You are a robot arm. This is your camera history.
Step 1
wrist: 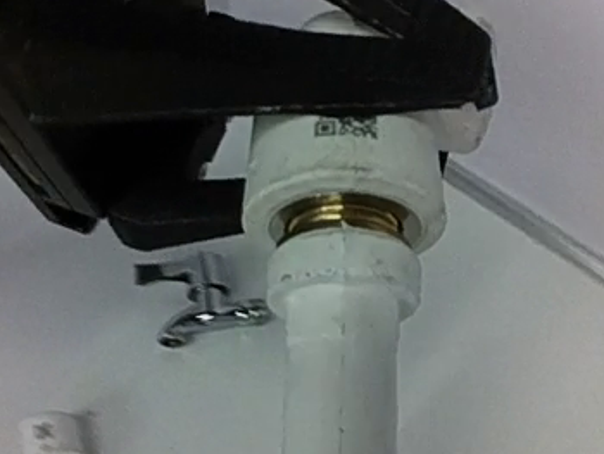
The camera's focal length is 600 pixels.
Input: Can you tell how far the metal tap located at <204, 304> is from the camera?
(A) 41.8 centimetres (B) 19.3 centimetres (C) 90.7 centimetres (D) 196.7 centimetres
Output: A
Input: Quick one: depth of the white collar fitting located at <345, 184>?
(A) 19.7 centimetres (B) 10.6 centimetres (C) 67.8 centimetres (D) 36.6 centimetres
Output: B
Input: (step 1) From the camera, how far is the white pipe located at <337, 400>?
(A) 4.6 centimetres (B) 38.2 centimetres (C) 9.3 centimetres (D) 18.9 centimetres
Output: C
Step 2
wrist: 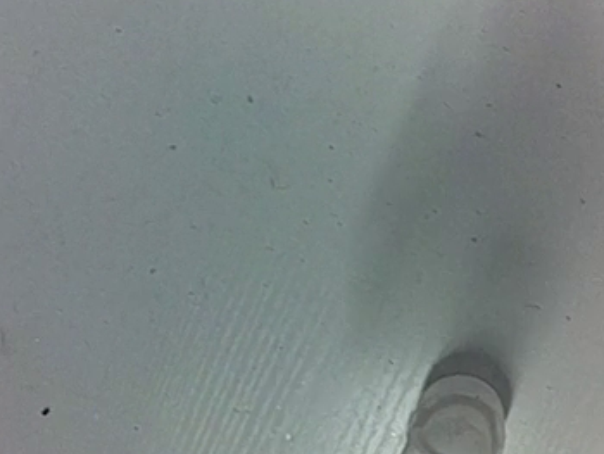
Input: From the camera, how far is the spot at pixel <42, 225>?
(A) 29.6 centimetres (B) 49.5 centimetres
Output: A
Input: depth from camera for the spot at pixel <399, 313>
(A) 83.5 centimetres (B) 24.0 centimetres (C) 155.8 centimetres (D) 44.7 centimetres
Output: B
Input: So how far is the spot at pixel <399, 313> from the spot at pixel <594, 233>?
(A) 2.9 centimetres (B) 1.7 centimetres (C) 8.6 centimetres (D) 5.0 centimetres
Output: C
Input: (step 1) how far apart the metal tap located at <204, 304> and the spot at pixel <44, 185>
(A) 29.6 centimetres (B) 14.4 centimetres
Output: A
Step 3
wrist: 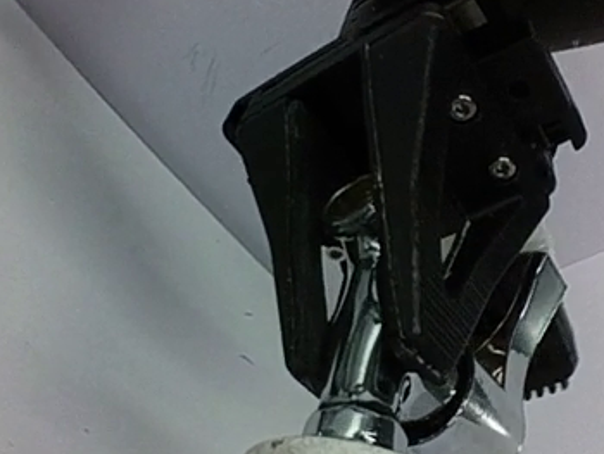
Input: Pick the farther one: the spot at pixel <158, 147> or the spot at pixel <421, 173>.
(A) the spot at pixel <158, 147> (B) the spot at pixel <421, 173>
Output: A
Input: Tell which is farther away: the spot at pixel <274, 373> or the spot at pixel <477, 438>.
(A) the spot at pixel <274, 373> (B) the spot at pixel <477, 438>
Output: A
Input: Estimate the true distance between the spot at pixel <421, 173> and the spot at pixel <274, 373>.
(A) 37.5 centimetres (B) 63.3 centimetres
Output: B
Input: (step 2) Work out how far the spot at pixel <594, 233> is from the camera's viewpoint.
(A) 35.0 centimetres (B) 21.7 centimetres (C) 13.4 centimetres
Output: B
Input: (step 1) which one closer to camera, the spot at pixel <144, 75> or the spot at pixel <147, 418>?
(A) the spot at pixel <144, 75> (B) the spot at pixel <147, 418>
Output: A
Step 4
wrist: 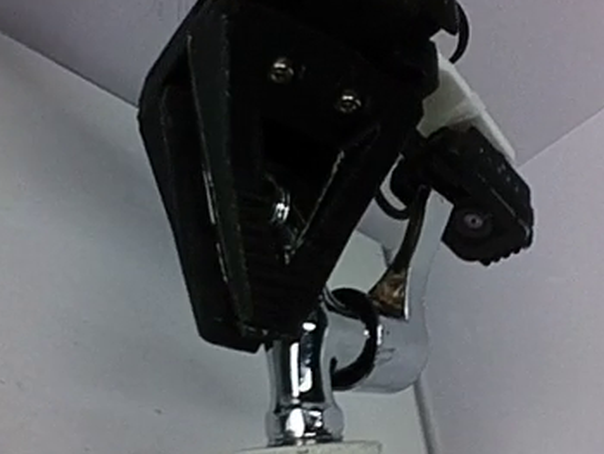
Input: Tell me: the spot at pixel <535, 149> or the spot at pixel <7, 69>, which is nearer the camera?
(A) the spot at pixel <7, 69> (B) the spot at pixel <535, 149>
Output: A
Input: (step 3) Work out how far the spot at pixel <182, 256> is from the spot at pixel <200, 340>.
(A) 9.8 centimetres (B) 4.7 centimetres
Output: A
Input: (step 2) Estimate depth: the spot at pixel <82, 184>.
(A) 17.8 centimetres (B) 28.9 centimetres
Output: B
